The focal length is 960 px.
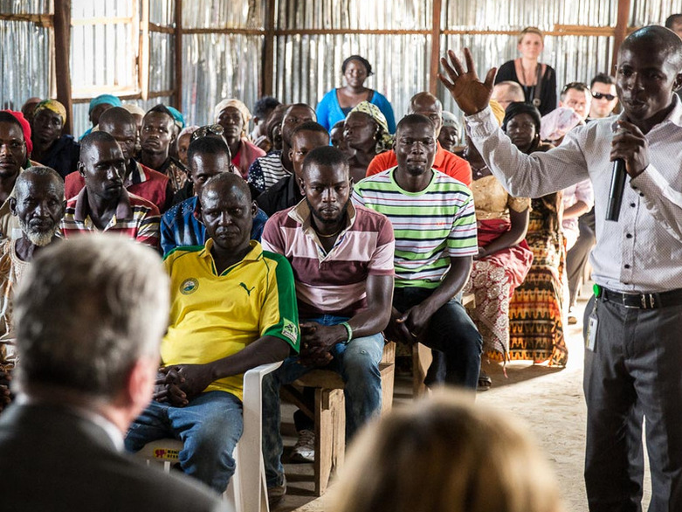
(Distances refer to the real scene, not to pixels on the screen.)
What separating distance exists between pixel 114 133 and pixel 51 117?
1.08m

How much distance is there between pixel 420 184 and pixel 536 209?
5.24 ft

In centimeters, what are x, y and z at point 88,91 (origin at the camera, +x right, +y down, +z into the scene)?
(-220, -144, 835)

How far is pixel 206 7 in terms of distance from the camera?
32.3ft

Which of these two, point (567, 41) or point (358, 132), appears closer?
point (358, 132)

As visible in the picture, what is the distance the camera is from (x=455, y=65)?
114 inches

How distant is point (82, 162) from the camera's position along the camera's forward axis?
4.18 meters

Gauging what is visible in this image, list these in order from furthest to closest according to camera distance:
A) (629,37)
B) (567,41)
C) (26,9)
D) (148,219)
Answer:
(567,41), (26,9), (148,219), (629,37)

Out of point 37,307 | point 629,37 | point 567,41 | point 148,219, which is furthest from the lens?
point 567,41

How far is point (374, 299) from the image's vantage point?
3936mm

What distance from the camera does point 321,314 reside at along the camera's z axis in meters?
4.04

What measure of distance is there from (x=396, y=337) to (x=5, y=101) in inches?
158

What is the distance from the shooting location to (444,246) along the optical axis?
4492 millimetres

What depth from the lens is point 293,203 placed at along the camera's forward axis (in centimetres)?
485

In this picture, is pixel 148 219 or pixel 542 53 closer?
pixel 148 219

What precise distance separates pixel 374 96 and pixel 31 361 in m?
7.00

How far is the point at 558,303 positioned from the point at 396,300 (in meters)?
1.65

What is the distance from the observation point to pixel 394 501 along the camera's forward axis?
3.62ft

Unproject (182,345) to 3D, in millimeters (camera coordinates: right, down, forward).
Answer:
(-560, 317, 3391)

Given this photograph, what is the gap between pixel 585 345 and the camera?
10.1 ft

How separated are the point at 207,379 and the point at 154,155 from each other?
292 cm

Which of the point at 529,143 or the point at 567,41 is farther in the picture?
the point at 567,41

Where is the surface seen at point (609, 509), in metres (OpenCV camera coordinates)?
(0.84, 0.80, 3.03)
